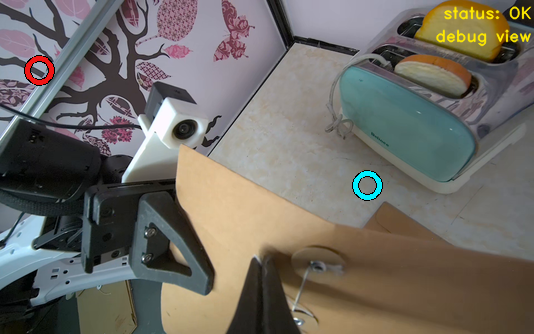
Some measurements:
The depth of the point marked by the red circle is forty-one centimetres.
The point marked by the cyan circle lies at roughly forty-three centimetres from the camera.
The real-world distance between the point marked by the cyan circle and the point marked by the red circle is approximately seventy-eight centimetres.
